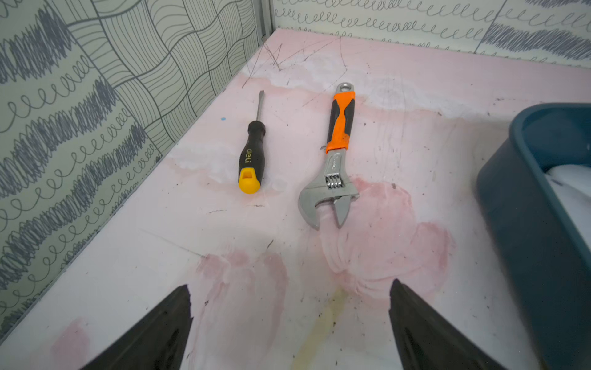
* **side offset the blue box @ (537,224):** 156 mm to the right
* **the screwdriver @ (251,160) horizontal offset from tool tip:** 39 mm to the left
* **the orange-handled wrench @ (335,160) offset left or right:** 46 mm to the right
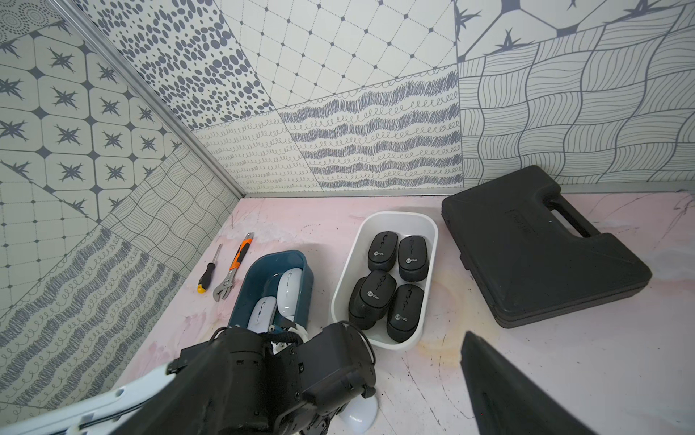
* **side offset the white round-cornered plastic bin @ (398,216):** 113 mm to the right
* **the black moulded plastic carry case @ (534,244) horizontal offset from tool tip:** 290 mm to the right
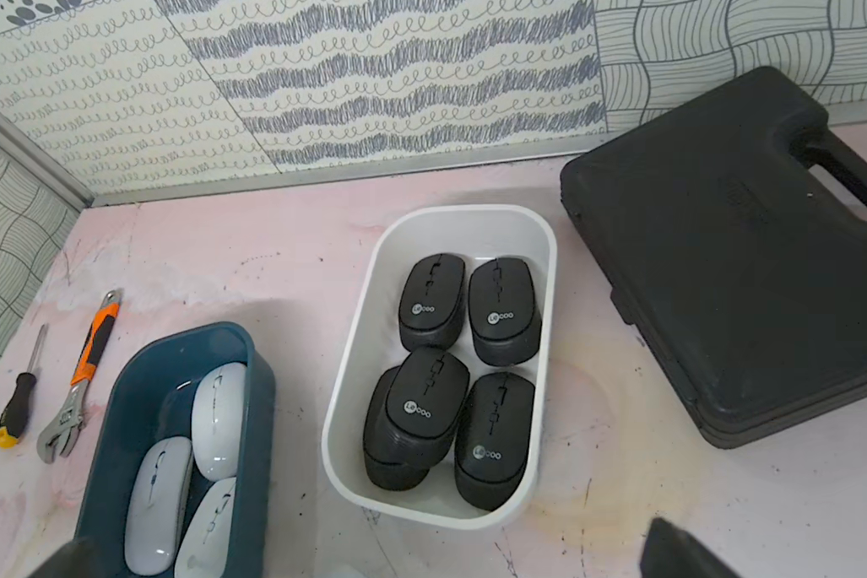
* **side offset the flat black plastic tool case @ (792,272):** 272 mm to the right
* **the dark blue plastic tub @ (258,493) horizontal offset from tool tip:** 94 mm to the left
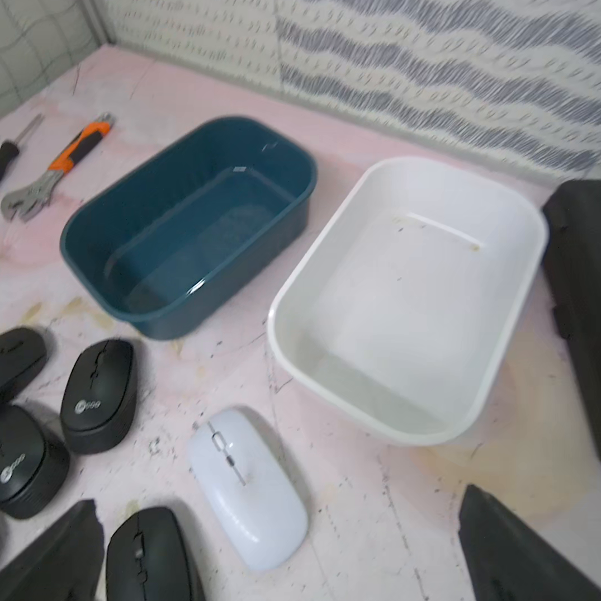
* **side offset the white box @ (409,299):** 123 mm to the right
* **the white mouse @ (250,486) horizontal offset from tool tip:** 22 mm to the left
